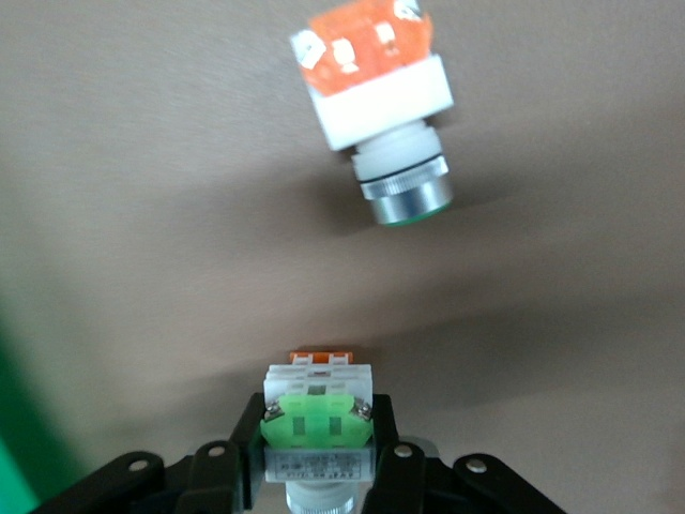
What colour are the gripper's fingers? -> The gripper's fingers are black.
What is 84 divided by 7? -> It's 12.
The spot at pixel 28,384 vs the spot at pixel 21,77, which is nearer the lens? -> Comparing the spot at pixel 28,384 and the spot at pixel 21,77, the smaller distance from the camera belongs to the spot at pixel 21,77.
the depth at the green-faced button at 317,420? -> The z-distance from the camera to the green-faced button at 317,420 is 134mm.
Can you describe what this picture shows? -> A black gripper is at a push-button-style electrical part on a plain greyish-brown surface, with a similar part lying further away.
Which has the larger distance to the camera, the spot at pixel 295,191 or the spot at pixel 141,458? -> Checking the spot at pixel 295,191 against the spot at pixel 141,458, the farther from the camera turns out to be the spot at pixel 295,191.
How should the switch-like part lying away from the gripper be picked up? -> Grip its blocky body gently from the sides.
